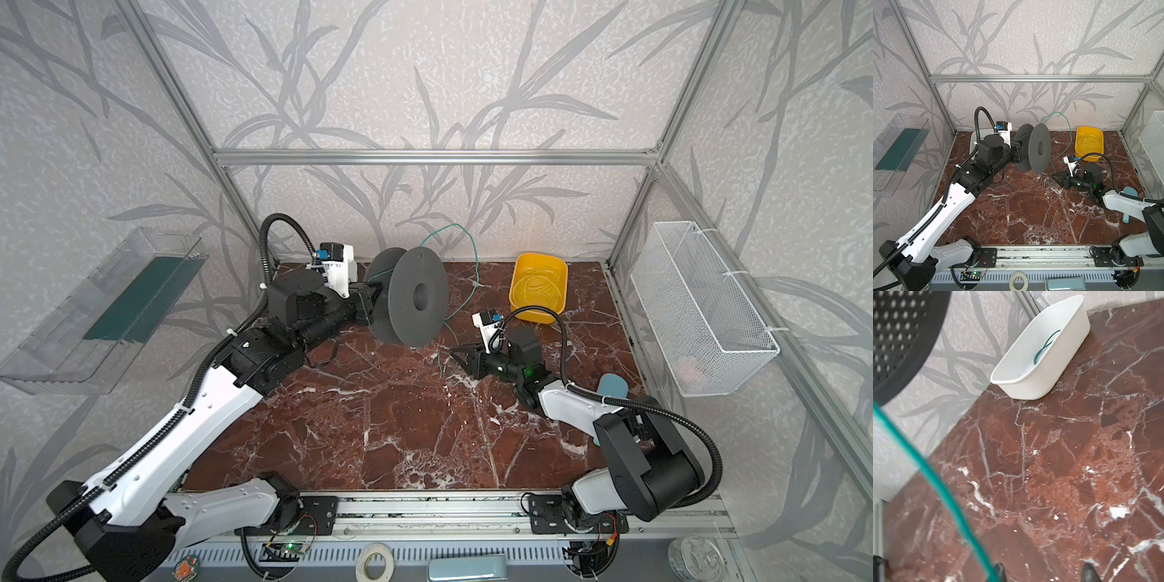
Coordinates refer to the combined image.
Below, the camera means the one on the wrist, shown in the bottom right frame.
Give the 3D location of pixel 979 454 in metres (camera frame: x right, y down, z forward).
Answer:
(-0.082, 0.037, 0.487)

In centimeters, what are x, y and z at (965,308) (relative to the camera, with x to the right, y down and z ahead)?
(-15.0, -34.8, 68.0)

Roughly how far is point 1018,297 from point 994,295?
0.080 metres

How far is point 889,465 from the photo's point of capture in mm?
684

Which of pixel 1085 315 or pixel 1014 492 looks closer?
pixel 1014 492

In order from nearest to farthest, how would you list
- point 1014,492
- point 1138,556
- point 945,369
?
point 1138,556, point 1014,492, point 945,369

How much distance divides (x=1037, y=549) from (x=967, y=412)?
0.482 m

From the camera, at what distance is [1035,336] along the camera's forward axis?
57.9 centimetres

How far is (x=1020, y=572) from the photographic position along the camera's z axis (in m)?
0.260

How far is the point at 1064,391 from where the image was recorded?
424 millimetres

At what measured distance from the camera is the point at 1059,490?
0.966ft

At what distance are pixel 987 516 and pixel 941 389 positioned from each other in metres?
0.464

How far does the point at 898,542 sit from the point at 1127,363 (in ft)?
1.824

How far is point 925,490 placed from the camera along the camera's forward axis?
55.0 cm

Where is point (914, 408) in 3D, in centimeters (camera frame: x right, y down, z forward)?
(-29.7, -7.3, 68.0)

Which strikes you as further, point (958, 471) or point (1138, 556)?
point (958, 471)

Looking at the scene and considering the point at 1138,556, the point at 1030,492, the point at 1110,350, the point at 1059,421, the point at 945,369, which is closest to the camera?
the point at 1138,556

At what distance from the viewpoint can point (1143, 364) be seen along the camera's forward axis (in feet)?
1.082

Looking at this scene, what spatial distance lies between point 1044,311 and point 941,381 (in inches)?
13.80

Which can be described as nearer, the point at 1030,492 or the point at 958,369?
the point at 1030,492

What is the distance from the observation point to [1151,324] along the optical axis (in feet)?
1.224

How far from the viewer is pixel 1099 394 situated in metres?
0.356

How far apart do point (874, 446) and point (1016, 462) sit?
0.473 metres
